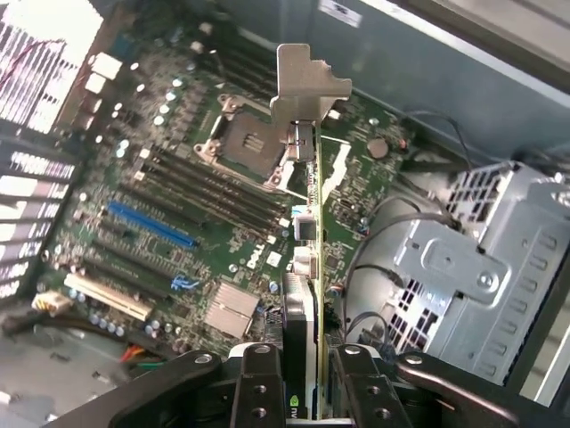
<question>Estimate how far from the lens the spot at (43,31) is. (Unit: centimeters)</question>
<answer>Looks like 35.7 cm.</answer>
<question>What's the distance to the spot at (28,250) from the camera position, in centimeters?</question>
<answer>Maybe 32.5 cm.</answer>
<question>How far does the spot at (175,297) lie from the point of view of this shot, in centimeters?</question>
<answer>Close to 35.1 cm.</answer>
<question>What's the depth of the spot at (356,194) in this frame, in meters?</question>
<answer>I'd say 0.354 m.</answer>
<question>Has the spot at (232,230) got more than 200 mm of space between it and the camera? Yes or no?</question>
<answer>Yes</answer>
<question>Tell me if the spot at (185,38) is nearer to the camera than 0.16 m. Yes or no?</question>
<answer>No</answer>
